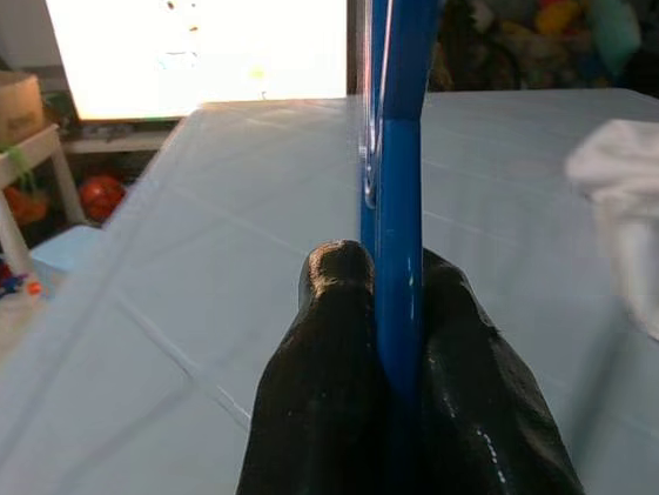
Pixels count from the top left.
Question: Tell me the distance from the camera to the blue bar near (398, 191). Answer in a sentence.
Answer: It's roughly 73 mm from the lens.

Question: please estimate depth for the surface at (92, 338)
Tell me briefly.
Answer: Somewhere near 261 mm.

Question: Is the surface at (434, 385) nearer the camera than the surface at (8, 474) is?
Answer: yes

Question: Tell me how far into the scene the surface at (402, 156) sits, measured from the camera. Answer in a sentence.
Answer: I'd say 75 mm.

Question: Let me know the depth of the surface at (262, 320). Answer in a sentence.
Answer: I'd say 271 mm.

